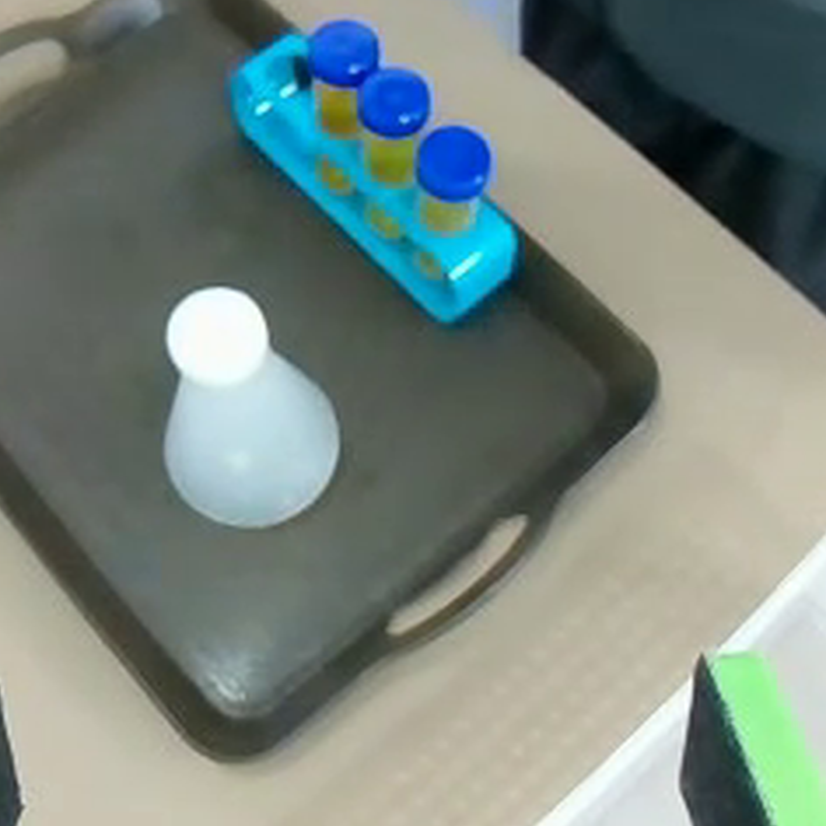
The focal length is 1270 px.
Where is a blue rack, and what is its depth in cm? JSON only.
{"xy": [449, 274], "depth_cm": 59.9}
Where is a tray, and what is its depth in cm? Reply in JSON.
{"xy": [22, 253], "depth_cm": 67.6}
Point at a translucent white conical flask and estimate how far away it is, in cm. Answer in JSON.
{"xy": [253, 421], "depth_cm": 53.2}
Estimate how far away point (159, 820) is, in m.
0.55
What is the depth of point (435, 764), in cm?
55.5
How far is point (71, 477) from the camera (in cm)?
61.8
